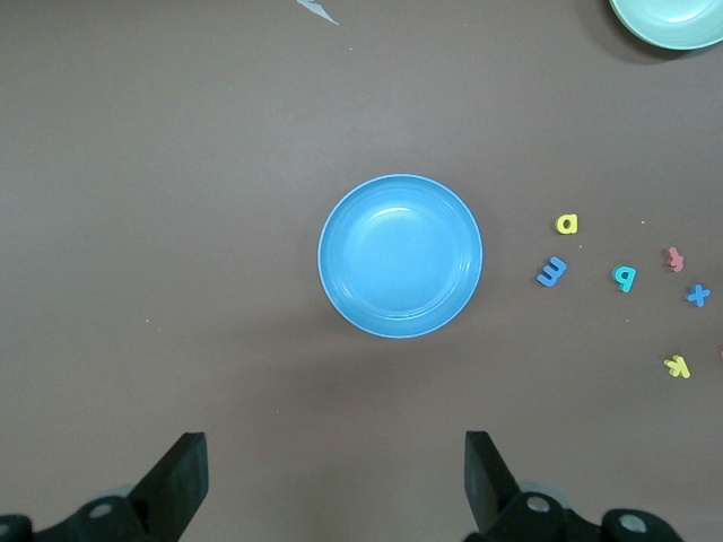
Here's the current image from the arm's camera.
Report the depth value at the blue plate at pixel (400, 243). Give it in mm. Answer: about 539 mm
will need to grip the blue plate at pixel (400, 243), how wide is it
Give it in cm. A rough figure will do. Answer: about 20 cm
